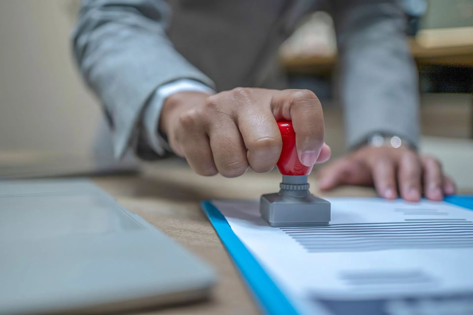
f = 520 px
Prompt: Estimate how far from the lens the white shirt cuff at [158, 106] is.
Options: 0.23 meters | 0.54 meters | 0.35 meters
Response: 0.54 meters

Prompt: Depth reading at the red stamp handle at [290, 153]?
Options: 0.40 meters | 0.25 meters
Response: 0.40 meters

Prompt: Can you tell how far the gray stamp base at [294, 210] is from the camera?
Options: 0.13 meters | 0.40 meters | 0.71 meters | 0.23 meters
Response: 0.40 meters

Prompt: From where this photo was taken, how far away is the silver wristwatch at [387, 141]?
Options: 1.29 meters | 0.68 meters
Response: 0.68 meters

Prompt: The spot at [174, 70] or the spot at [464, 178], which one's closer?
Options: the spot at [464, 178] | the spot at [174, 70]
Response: the spot at [174, 70]

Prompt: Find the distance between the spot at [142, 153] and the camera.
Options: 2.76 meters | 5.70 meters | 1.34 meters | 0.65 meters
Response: 0.65 meters

